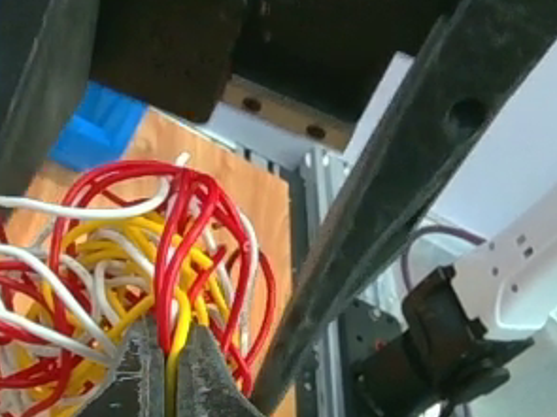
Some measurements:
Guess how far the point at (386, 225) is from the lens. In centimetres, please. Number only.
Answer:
18.0
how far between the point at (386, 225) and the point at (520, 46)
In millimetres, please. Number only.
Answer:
45
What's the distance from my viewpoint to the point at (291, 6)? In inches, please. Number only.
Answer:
7.8
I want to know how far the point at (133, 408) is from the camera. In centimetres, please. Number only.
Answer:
9.6
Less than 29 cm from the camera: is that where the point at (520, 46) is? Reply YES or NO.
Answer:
YES
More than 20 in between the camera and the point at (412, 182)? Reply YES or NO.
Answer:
NO
